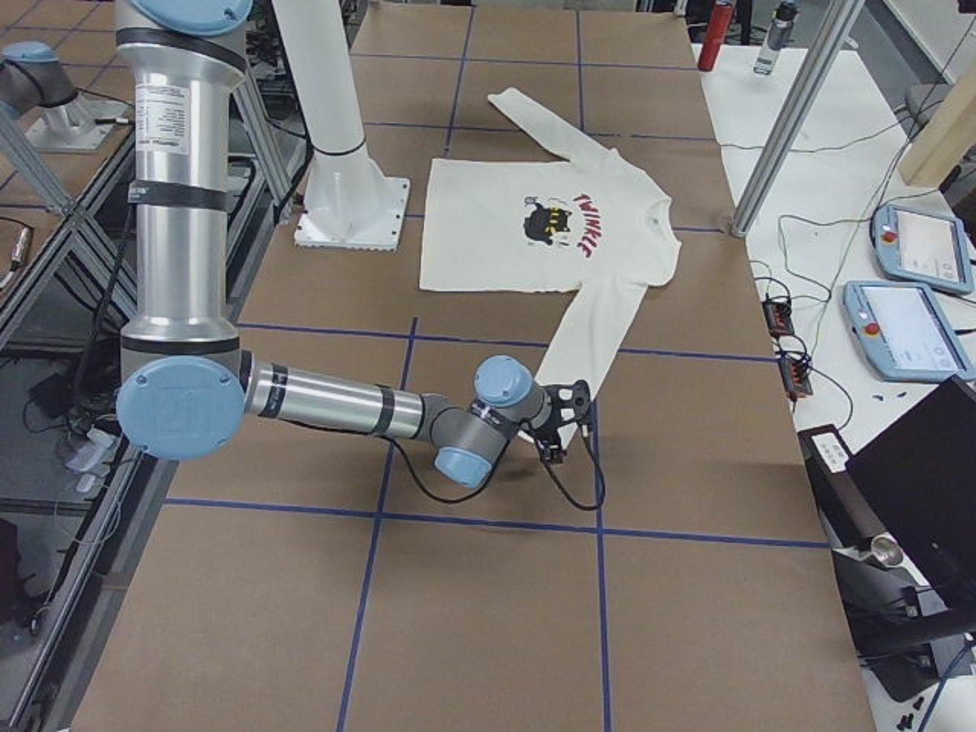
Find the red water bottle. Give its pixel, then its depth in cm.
(719, 25), 196.9 cm
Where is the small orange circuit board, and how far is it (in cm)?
(776, 311), 138.7 cm
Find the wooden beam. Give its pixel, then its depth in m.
(947, 139), 1.591 m
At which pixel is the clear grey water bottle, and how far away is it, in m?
(780, 29), 1.958 m
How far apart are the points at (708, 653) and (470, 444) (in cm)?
51.7
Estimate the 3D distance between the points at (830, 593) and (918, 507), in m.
0.202
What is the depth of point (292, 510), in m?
1.029
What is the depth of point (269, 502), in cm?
103.5
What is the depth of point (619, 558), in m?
0.980
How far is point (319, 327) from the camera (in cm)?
127.0
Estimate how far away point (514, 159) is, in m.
1.628
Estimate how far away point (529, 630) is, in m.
0.914
